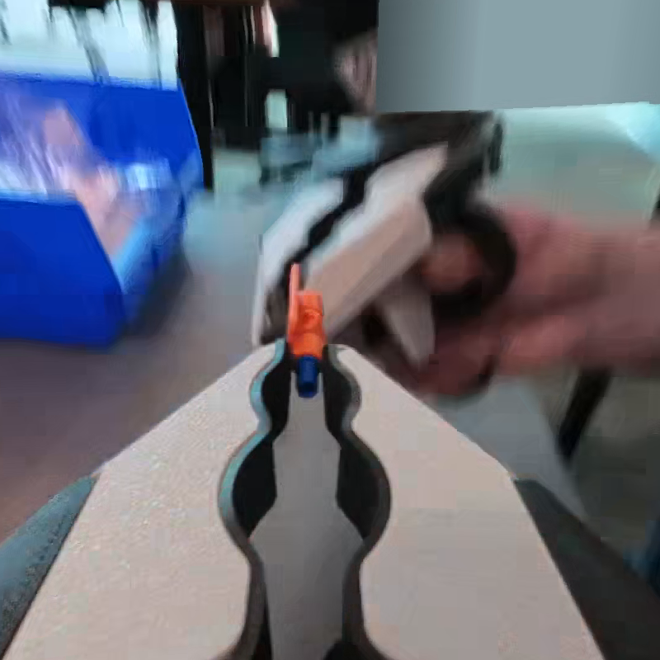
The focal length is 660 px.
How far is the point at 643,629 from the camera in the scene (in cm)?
7.0

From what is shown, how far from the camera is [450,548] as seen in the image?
0.08m

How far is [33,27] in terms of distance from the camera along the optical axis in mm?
4026

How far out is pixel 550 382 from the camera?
1645mm

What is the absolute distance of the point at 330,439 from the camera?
350 mm

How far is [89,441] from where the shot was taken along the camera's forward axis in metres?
0.33

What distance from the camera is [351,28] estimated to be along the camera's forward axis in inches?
11.08
